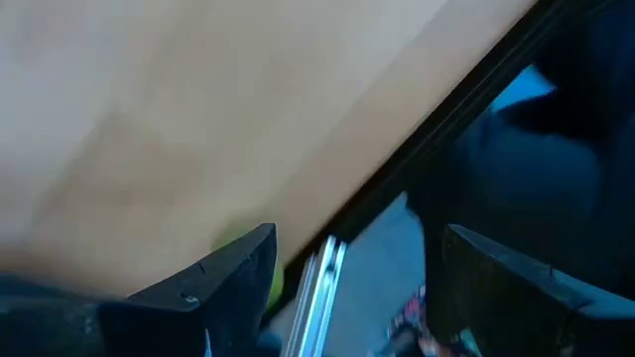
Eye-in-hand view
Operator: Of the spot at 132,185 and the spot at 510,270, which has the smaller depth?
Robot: The spot at 510,270
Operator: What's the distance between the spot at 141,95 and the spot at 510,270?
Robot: 7.2 inches
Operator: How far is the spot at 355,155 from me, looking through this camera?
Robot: 9.2 inches
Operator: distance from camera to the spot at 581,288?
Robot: 2.5 inches
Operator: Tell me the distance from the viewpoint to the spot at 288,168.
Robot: 8.8 inches
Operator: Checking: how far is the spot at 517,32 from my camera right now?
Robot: 8.3 inches
